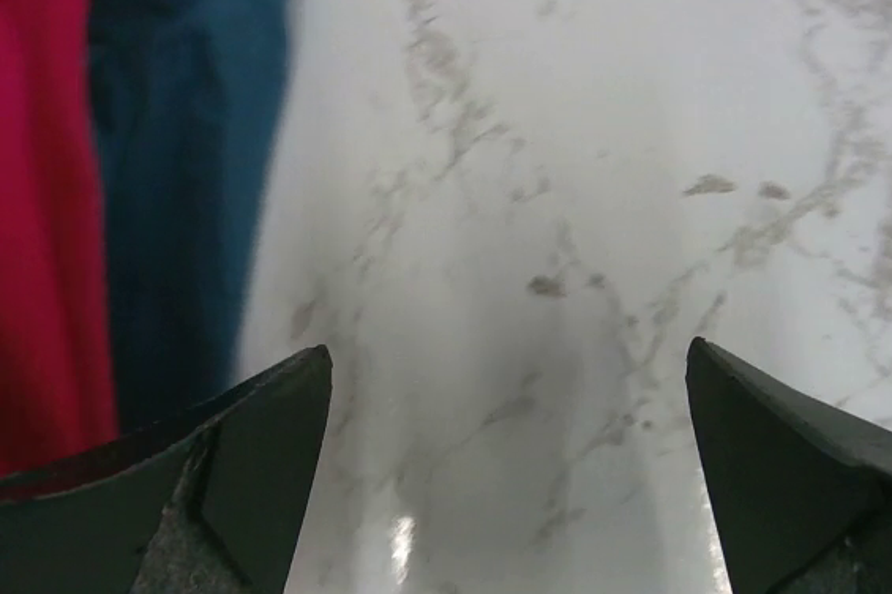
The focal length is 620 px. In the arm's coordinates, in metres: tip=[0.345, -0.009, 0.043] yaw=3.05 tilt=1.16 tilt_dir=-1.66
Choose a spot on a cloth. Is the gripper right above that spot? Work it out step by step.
Cloth: at (57, 411)
Where the gripper would land: (507, 378)
Error right in the picture ≈ -0.084 m
Error up in the picture ≈ -0.015 m
Picture right, in the arm's axes = (cos(yaw), sin(yaw)) = (cos(3.05), sin(3.05)) = (-0.996, 0.091)
Picture up, in the arm's axes = (-sin(yaw), cos(yaw)) = (-0.091, -0.996)
Move = error right × picture right + error up × picture up = -0.084 × (-0.996, 0.091) + (-0.015) × (-0.091, -0.996) = (0.085, 0.007) m
New position = tip + move = (0.345, -0.009) + (0.085, 0.007) = (0.430, -0.002) m
Length of the move = √(0.085² + 0.007²) = 0.085 m
Lined up (within 0.02 m)? 0.085 ≥ 0.02, so no
